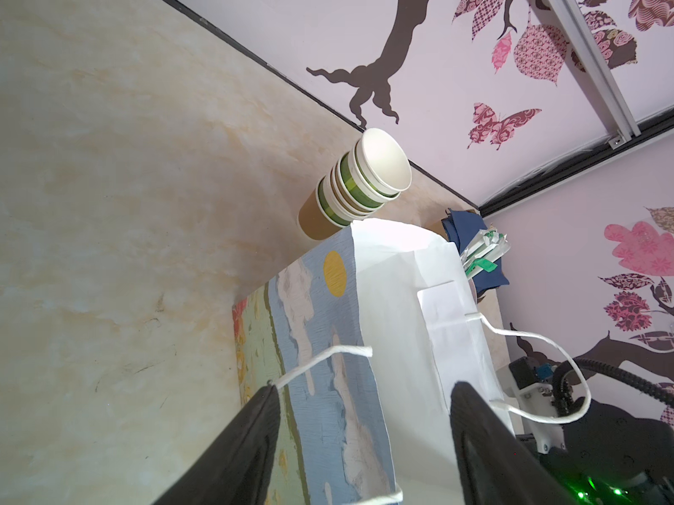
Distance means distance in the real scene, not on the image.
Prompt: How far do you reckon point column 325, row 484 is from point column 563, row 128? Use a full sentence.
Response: Point column 325, row 484 and point column 563, row 128 are 916 millimetres apart.

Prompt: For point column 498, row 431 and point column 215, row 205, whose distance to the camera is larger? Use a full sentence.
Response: Of point column 498, row 431 and point column 215, row 205, the more distant from the viewpoint is point column 215, row 205.

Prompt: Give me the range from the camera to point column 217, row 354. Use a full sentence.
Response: Looking through the camera, point column 217, row 354 is about 366 millimetres away.

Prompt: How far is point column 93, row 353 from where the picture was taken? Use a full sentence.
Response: The distance from the camera to point column 93, row 353 is 308 millimetres.

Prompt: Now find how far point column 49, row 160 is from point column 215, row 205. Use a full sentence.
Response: As the crow flies, point column 215, row 205 to point column 49, row 160 is 167 millimetres.

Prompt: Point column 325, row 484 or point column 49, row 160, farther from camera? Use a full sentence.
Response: Out of point column 325, row 484 and point column 49, row 160, the one further from the camera is point column 49, row 160.

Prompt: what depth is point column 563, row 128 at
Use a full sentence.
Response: The distance between the camera and point column 563, row 128 comes out to 696 millimetres.

